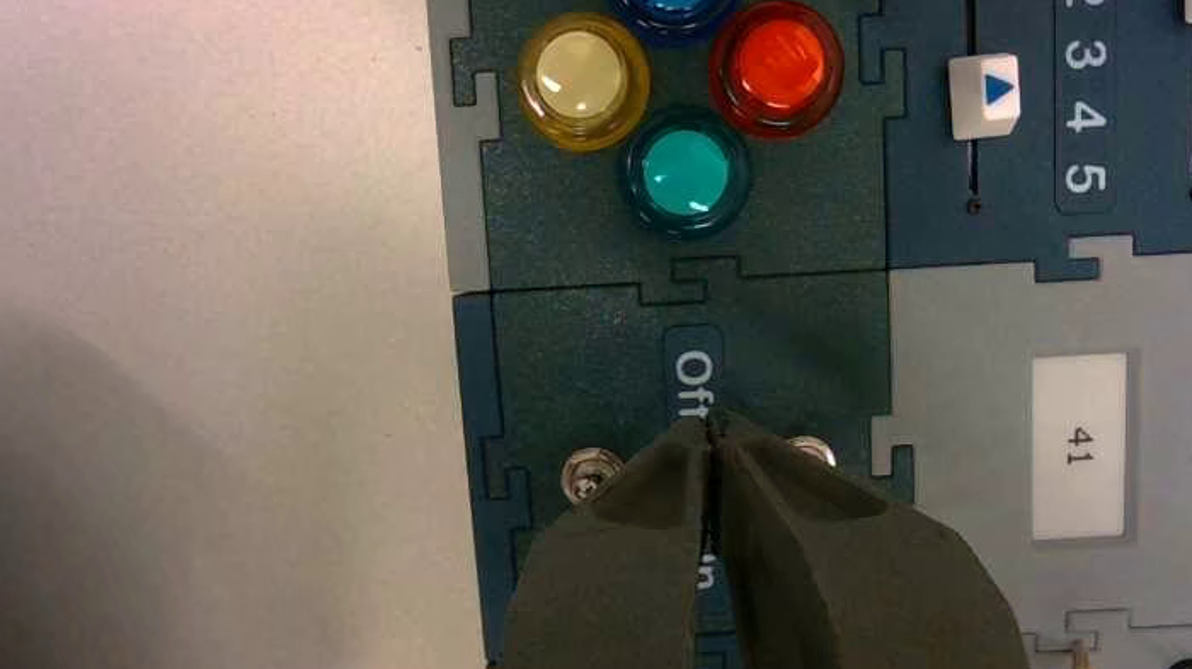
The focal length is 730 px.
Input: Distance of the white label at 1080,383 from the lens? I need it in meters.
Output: 0.186
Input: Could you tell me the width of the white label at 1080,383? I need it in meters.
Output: 0.024
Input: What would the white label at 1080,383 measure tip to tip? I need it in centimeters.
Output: 4.8
